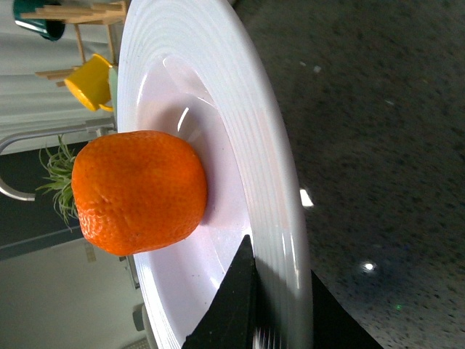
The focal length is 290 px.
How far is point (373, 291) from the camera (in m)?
0.152
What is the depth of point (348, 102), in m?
0.141
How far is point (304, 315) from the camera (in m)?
0.065
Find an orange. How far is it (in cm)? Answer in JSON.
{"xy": [136, 190], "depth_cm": 14.1}
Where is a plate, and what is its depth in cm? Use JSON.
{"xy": [218, 94], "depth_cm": 8.6}
